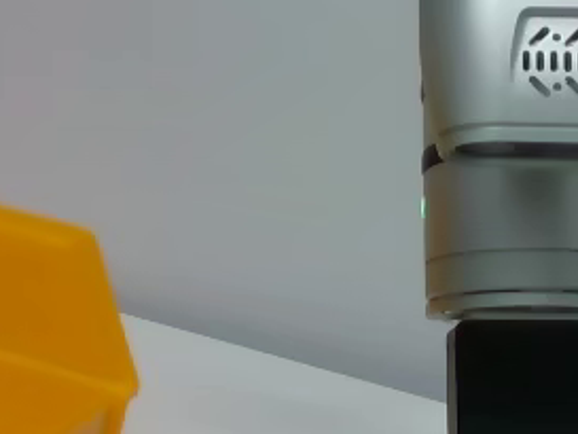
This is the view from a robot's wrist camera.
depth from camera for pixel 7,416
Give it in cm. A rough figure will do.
56
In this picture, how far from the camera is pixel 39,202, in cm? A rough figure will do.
94
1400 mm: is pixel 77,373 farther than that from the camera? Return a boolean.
False
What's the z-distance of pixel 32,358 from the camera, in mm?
565
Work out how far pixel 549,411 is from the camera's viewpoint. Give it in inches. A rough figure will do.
14
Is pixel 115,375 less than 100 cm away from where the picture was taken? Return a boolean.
True
